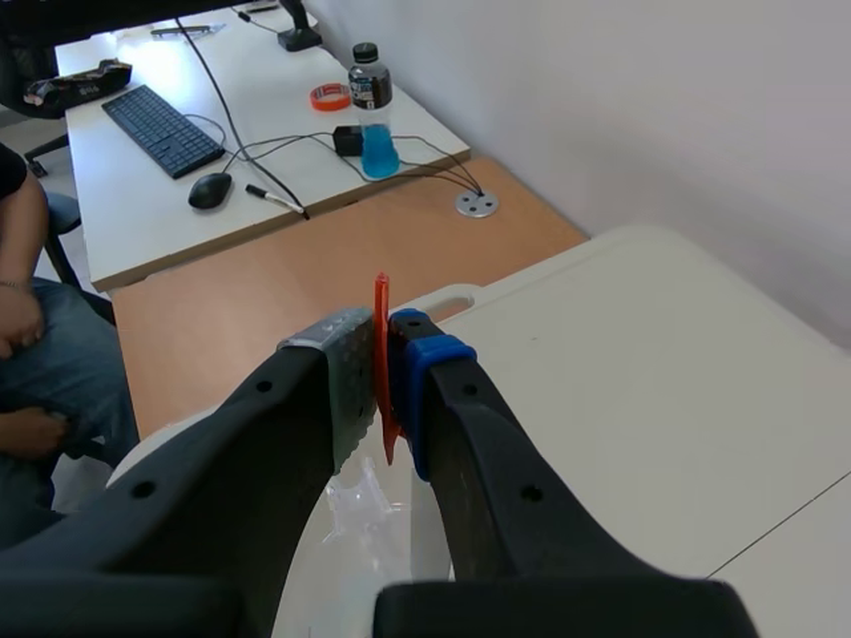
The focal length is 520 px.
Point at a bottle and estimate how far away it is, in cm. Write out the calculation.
Location: (370, 85)
Opposite edges: (366, 42), (380, 177)
Apparent size = sqrt((380 - 366)^2 + (177 - 42)^2) = 136 px
Physical size ≈ 22.8 cm
Distance = focal length * physical size / apparent size = 520 * 22.8 / 136 = 87.2 cm
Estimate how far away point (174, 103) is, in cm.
119.6
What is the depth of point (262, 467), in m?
0.081
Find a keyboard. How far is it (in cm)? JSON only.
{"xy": [166, 136], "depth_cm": 107.6}
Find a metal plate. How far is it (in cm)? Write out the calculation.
Location: (471, 205)
Opposite edges: (456, 204), (497, 204)
Apparent size = 497 - 456 = 41 px
Physical size ≈ 7.2 cm
Distance = focal length * physical size / apparent size = 520 * 7.2 / 41 = 91.3 cm
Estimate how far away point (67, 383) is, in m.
0.934
